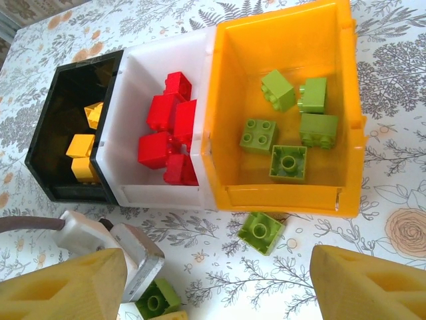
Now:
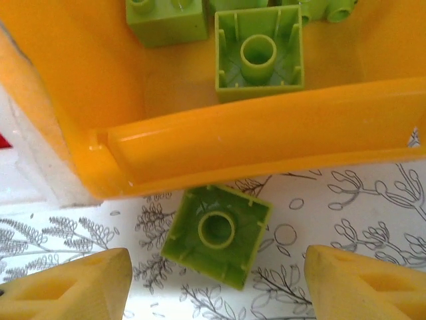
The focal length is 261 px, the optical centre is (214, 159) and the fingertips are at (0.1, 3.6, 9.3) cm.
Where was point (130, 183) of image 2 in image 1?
[231, 205]
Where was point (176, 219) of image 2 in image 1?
[245, 223]
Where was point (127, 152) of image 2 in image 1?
[233, 194]
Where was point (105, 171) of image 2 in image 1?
[224, 199]
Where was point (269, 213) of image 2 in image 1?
[282, 228]
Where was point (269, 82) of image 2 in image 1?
[290, 175]
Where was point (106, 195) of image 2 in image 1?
[221, 208]
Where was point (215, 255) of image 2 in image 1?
[258, 240]
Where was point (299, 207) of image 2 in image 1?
[300, 232]
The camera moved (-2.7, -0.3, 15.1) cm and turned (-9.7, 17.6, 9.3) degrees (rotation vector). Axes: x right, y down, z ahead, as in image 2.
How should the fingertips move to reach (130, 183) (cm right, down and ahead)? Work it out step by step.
Same point in image 1: (231, 205)
Lens distortion: small
Without the rotation = (231, 205) rotated by (9.7, -17.6, -9.3) degrees = (154, 164)
Shift in x = 154 − 130 = 24 px
Pixels from centre = 154 − 214 = -60 px
Depth = (focal length × move right − pixels from centre × move ahead) / shift = (261 × (-2.7) − (-60) × 15.1) / 24 = (-704.7 − (-906)) / 24 = 201.3 / 24 = 8.4 cm
Right of the camera = (x − centre x) × depth / focal length = (130 − 214) × 8.4 / 261 = -2.7 cm
Down from the camera = (y − centre y) × depth / focal length = (183 − 159) × 8.4 / 261 = 0.8 cm
Offset = (right, down, depth) − fingertips = (-2.7, 0.8, 8.4) − (0.1, 3.6, 9.3) = (-2.8, -2.8, -0.9) cm
Between the fingers? no
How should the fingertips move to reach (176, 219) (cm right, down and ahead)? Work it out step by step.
Same point in image 1: (245, 223)
Lens distortion: small
Without the rotation = (245, 223) rotated by (9.7, -17.6, -9.3) degrees = (171, 179)
Shift in y = 179 − 219 = -40 px
Pixels from centre = 179 − 159 = 20 px
Depth = (focal length × move down − pixels from centre × move ahead) / shift = (261 × (-0.3) − 20 × 15.1) / (-40) = (-78.3 − 302) / (-40) = -380.3 / (-40) = 9.5 cm
Right of the camera = (x − centre x) × depth / focal length = (176 − 214) × 9.5 / 261 = -1.4 cm
Down from the camera = (y − centre y) × depth / focal length = (219 − 159) × 9.5 / 261 = 2.2 cm
Offset = (right, down, depth) − fingertips = (-1.4, 2.2, 9.5) − (0.1, 3.6, 9.3) = (-1.5, -1.4, 0.2) cm
Between the fingers? maybe
